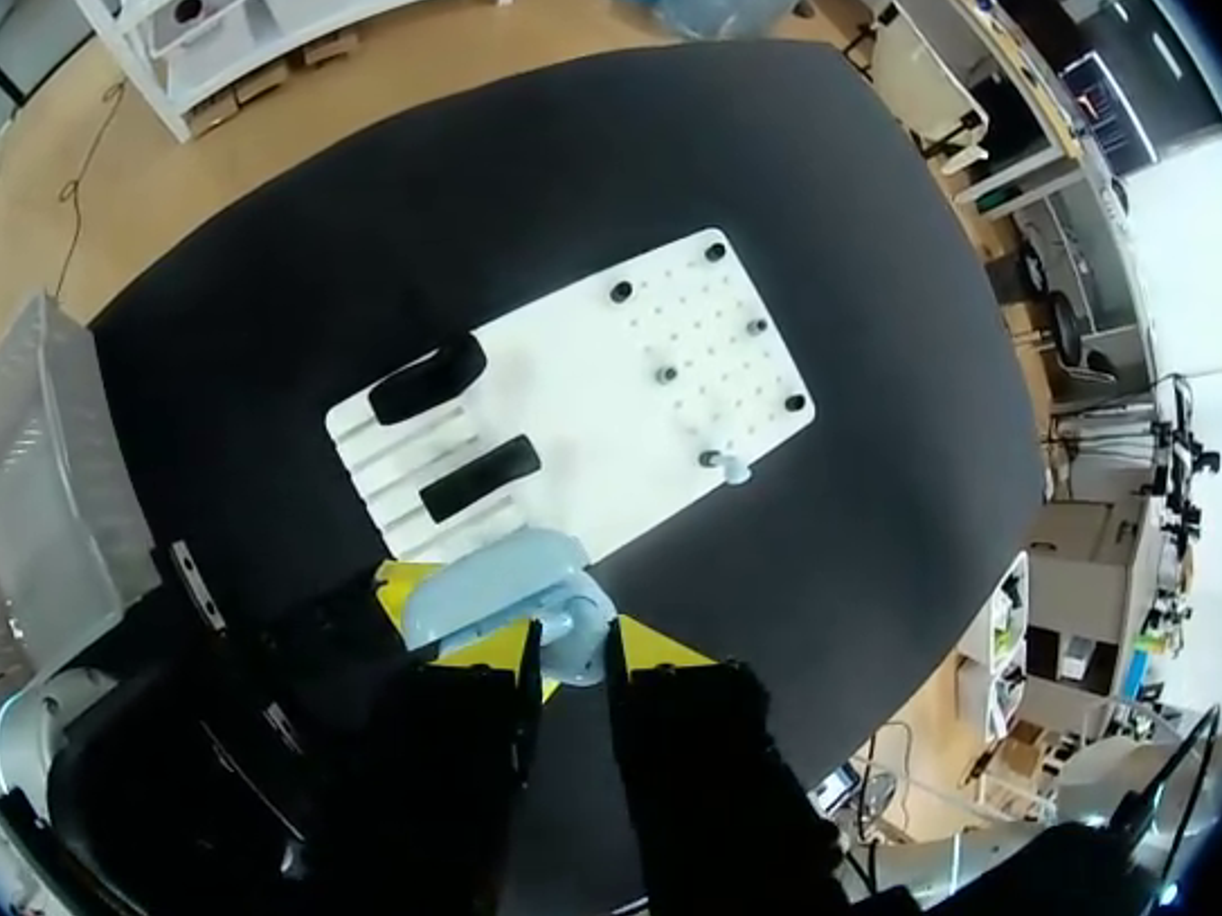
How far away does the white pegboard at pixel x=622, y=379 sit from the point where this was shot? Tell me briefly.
It's 29 centimetres away.
